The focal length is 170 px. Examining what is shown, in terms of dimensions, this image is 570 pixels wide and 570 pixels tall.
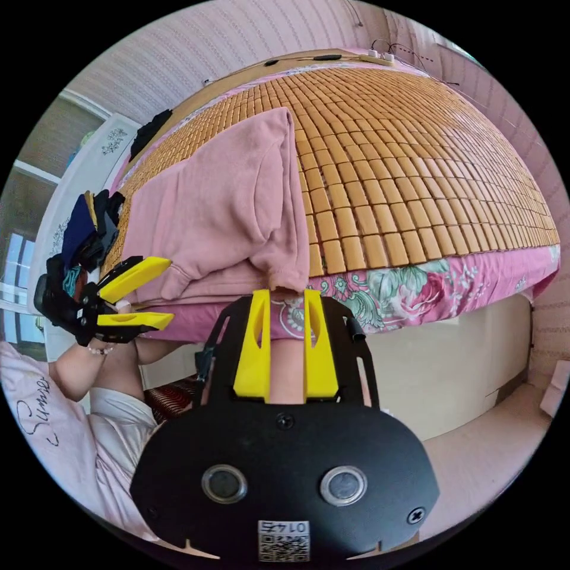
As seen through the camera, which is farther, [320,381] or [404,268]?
[404,268]

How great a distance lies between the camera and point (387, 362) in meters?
0.590

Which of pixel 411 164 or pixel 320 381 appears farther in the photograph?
pixel 411 164

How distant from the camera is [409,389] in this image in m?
0.535

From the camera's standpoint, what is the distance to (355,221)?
185 millimetres

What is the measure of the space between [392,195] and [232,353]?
0.800ft

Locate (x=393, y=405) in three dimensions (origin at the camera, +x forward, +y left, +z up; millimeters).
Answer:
(548, -478, -510)

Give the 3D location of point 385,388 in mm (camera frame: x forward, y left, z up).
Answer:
(574, -429, -422)

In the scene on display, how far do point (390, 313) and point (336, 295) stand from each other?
0.072 metres

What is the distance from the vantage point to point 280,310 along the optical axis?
20.5cm

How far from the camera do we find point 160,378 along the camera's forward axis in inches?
40.92

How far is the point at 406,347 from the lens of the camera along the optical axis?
57.2cm

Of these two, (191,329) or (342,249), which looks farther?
(191,329)

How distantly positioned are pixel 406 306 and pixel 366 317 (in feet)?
0.169

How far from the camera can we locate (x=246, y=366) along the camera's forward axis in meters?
0.067

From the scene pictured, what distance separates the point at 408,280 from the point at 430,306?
2.07 inches

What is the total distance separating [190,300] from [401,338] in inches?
29.34

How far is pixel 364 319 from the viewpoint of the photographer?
0.617 ft

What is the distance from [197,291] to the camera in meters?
0.208

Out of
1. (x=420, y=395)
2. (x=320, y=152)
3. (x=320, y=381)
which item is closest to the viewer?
(x=320, y=381)

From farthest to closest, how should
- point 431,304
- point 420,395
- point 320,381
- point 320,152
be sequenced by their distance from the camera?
point 420,395 > point 320,152 > point 431,304 > point 320,381

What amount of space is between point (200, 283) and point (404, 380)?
32.15 inches

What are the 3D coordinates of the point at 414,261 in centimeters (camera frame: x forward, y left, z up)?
(15.5, -14.5, 3.3)
